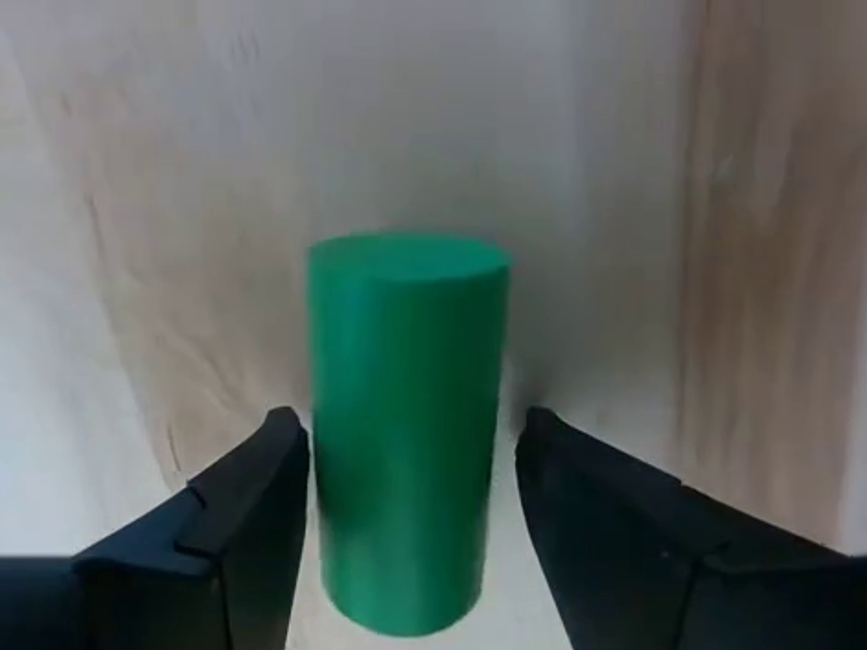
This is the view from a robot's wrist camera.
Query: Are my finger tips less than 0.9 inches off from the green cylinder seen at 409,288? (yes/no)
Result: no
